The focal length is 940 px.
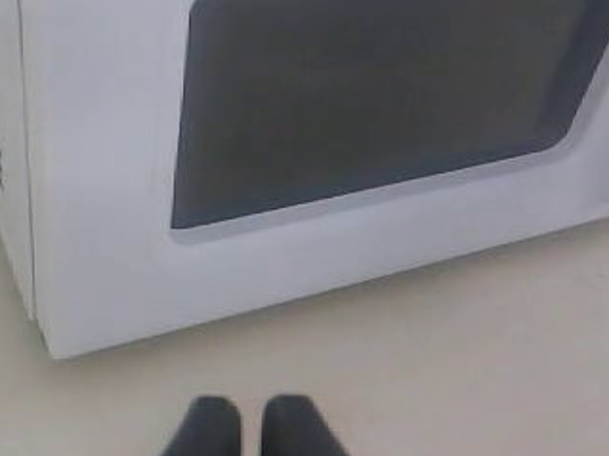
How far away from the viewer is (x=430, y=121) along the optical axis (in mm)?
422

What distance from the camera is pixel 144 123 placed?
34.8 cm

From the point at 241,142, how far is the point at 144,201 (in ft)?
0.152

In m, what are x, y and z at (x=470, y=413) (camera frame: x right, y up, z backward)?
(0.077, -0.086, -0.441)

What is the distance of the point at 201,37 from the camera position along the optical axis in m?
0.333

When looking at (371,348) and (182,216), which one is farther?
(371,348)

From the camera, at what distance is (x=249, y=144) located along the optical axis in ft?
1.262

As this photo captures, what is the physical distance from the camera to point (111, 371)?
429 millimetres

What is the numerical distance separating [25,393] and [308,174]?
6.28 inches

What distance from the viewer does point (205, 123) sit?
36.6 centimetres

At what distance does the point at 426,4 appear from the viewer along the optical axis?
1.215 ft

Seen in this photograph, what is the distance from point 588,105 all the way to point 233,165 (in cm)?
18.2

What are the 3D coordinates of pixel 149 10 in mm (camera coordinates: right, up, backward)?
(-52, 73, -316)

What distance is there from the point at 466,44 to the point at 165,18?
0.138 metres

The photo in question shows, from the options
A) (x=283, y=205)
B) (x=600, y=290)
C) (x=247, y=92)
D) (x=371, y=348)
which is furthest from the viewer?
(x=600, y=290)

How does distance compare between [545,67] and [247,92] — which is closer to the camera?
[247,92]

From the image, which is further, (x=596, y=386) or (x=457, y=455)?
(x=596, y=386)

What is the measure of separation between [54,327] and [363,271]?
0.153m

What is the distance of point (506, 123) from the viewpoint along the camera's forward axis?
445 millimetres

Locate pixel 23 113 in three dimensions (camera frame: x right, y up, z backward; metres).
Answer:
(-0.106, 0.043, -0.353)

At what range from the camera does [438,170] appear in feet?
1.469

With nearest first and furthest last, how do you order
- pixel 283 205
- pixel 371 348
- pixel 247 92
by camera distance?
pixel 247 92 → pixel 283 205 → pixel 371 348

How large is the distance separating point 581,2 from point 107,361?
0.861 ft
